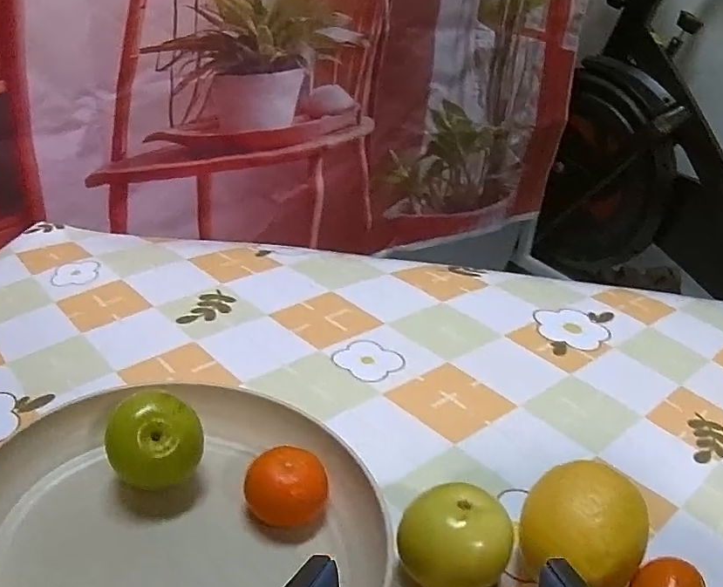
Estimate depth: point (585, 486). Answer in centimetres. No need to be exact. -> 24 centimetres.
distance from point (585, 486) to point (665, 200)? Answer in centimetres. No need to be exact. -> 121 centimetres.
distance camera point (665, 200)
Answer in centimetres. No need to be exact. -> 128 centimetres.
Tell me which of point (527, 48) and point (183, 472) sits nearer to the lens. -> Point (183, 472).
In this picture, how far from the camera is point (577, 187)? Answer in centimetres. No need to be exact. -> 142 centimetres.
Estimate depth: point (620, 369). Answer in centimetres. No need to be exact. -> 41 centimetres.
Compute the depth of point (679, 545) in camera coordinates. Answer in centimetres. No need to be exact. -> 28 centimetres.
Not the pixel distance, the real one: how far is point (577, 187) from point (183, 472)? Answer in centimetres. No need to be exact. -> 132 centimetres.
